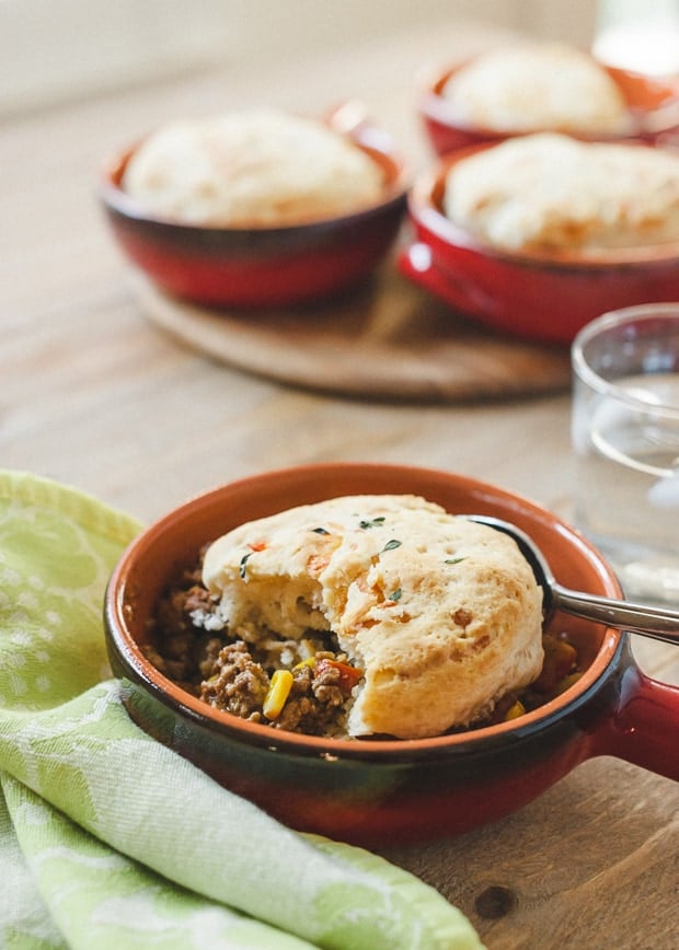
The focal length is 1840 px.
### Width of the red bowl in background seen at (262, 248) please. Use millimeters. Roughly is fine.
122 mm

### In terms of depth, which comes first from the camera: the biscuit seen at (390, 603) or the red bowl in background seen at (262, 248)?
the biscuit

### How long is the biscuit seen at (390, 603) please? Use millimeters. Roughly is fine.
100 mm

